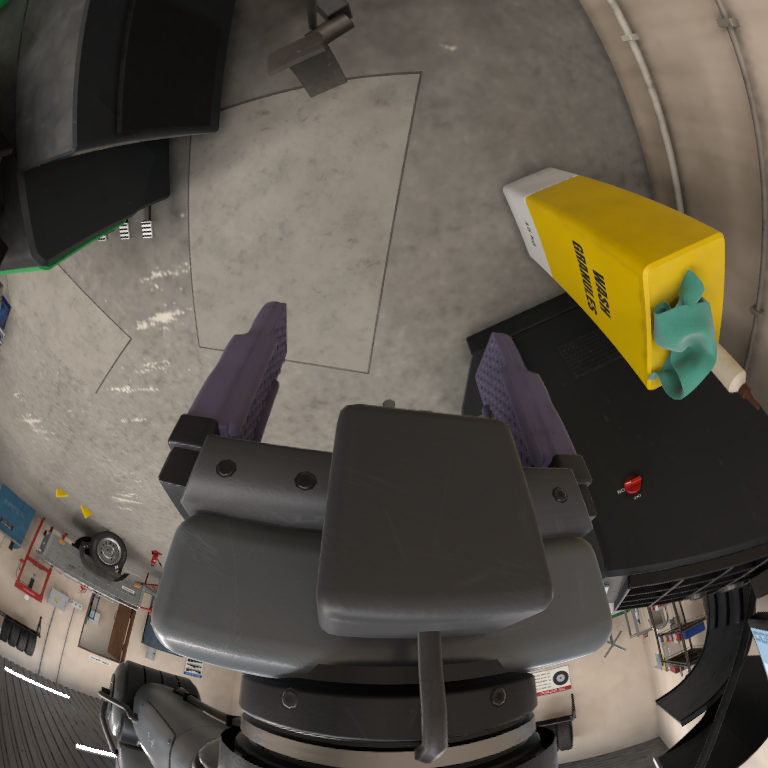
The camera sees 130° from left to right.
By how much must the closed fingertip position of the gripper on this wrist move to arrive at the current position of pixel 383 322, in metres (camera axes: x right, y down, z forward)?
(-0.004, -0.210, 1.096)

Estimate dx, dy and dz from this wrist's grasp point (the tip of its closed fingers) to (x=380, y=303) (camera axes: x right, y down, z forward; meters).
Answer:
(-0.014, -0.271, 1.043)

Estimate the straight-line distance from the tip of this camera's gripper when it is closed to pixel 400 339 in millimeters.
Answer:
1156

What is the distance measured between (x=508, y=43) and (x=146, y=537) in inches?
193.59

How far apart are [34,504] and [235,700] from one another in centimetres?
656.5

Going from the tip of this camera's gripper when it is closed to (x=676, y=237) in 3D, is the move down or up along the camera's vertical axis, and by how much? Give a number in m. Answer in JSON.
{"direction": "up", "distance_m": 0.211}

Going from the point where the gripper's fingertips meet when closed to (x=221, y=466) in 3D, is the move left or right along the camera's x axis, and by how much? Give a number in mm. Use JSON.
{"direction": "left", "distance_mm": 37}

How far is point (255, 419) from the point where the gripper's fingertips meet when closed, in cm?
7.1

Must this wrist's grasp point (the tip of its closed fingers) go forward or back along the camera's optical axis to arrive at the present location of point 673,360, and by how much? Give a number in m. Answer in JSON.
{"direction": "forward", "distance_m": 0.276}

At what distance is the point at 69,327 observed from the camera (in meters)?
1.206

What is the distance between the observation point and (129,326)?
123.3 centimetres

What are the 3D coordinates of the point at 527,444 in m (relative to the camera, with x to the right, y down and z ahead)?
(0.047, 0.020, 0.103)

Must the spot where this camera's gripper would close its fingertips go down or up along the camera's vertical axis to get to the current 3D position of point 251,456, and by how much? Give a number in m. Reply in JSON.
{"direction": "down", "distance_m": 0.036}

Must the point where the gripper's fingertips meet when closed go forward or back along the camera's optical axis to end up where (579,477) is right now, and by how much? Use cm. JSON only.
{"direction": "back", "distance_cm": 6.8}

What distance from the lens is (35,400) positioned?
1.577m

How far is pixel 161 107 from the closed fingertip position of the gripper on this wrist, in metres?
0.811

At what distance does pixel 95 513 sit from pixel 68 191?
4.156m

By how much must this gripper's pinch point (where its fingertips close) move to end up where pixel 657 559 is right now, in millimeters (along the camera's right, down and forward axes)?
(543, 370, 294)

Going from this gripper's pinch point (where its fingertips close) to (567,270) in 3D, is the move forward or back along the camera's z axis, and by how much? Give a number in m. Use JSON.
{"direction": "forward", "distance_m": 0.566}

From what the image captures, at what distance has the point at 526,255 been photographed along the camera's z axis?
1.059 metres
